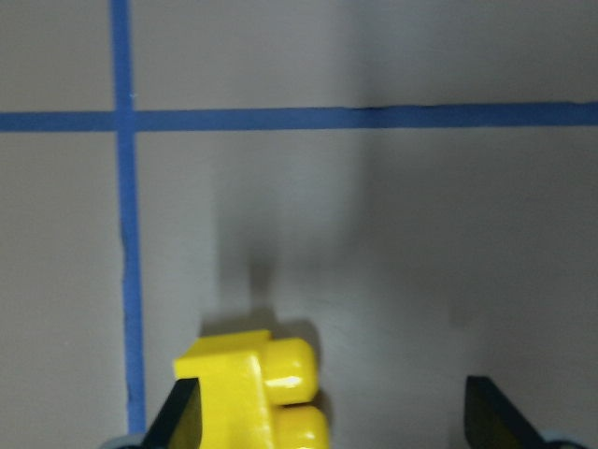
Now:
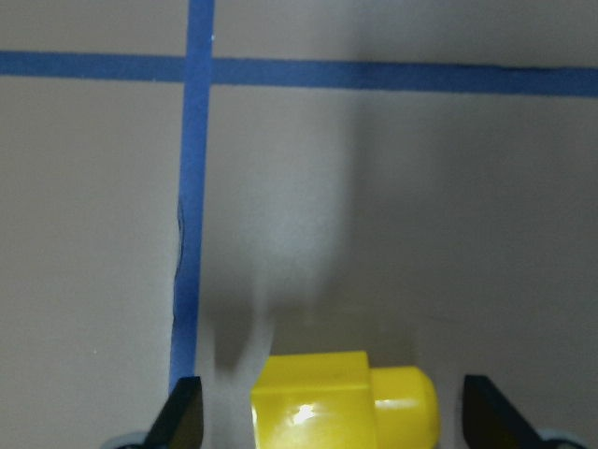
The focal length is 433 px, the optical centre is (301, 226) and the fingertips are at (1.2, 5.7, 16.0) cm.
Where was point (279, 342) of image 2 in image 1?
[204, 328]
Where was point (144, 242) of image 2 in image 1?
[96, 256]
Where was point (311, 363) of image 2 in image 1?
[225, 342]
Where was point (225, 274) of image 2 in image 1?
[160, 277]
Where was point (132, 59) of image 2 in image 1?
[73, 115]
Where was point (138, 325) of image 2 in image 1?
[98, 320]
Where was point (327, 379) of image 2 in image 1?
[231, 352]
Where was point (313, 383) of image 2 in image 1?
[220, 355]
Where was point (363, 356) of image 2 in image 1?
[266, 334]
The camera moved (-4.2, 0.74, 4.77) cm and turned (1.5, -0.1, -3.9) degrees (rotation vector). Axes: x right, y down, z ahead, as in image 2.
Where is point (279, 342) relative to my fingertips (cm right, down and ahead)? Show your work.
Same point in image 1: (204, 328)
Lens distortion: small
With the camera's turn undone = (204, 328) rotated by (-1.5, 0.1, 3.9) degrees = (197, 333)
Parallax in x = 197 - 279 = -82 px
Pixels from centre = 197 - 301 = -104 px
Depth = (focal length × move right - pixels from centre × move ahead) / parallax = (433 × (-4.2) - (-104) × 4.77) / (-82) = (-1818.6 - (-496.08)) / (-82) = -1322.52 / (-82) = 16.1 cm
Right of the camera = (x - centre x) × depth / focal length = (279 - 301) × 16.1 / 433 = -0.8 cm
Down from the camera = (y - centre y) × depth / focal length = (342 - 226) × 16.1 / 433 = 4.3 cm
Offset = (right, down, depth) - fingertips = (-0.8, 4.3, 16.1) - (1.2, 5.7, 16.0) = (-2.0, -1.4, 0.1) cm
Is that point where the fingertips would close? maybe
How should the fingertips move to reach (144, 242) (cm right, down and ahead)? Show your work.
Same point in image 1: (96, 256)
Lens distortion: small
With the camera's turn undone = (96, 256) rotated by (-1.5, 0.1, 3.9) degrees = (95, 253)
Parallax in x = 95 - 144 = -49 px
Pixels from centre = 95 - 301 = -206 px
Depth = (focal length × move right - pixels from centre × move ahead) / parallax = (433 × (-4.2) - (-206) × 4.77) / (-49) = (-1818.6 - (-982.62)) / (-49) = -835.98 / (-49) = 17.1 cm
Right of the camera = (x - centre x) × depth / focal length = (144 - 301) × 17.1 / 433 = -6.2 cm
Down from the camera = (y - centre y) × depth / focal length = (242 - 226) × 17.1 / 433 = 0.6 cm
Offset = (right, down, depth) - fingertips = (-6.2, 0.6, 17.1) - (1.2, 5.7, 16.0) = (-7.4, -5.1, 1.1) cm
Is that point where the fingertips would close? no
